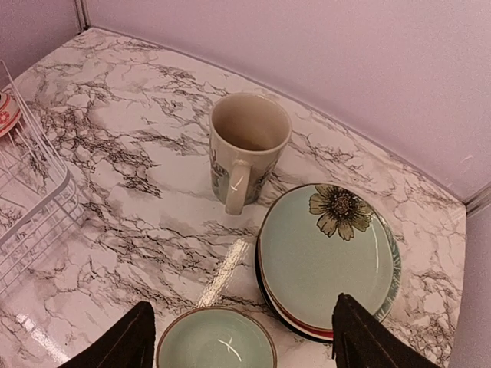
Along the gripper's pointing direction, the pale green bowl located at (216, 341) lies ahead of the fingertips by 3.5 in.
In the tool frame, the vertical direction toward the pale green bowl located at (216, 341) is down.
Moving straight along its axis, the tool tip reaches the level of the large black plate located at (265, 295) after 5.3 in.
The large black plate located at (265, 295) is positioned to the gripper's right.
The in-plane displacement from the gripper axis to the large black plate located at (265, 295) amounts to 1.2 in to the right and 6.0 in down.
